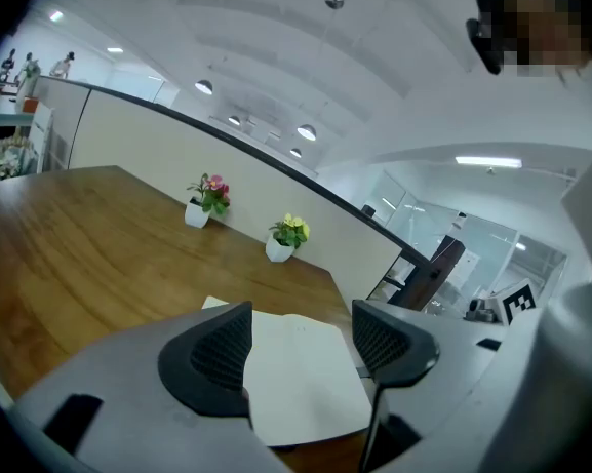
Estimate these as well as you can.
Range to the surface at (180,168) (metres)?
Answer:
Depth: 0.435 metres.
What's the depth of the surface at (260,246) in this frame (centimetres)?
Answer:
51.5 centimetres or so.
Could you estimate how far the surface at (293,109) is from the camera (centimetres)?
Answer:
381.9 centimetres.
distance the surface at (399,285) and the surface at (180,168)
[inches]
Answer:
They're about 49.0 inches apart.
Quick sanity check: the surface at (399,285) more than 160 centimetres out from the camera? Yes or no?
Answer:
No
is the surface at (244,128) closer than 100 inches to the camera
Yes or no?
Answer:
No
